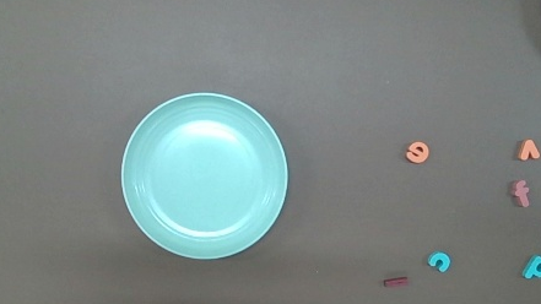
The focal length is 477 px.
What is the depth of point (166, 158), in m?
0.58
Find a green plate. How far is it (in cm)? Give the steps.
Position in the image: (204, 175)
Endpoints: (204, 93), (204, 259)
Size in pixels = 259 − 93 = 166 px
Real size ≈ 19.8 cm
Depth = focal length × real size / size in pixels = 477 × 19.8 / 166 = 56.9 cm
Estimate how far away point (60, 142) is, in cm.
58.8
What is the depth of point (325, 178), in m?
0.59
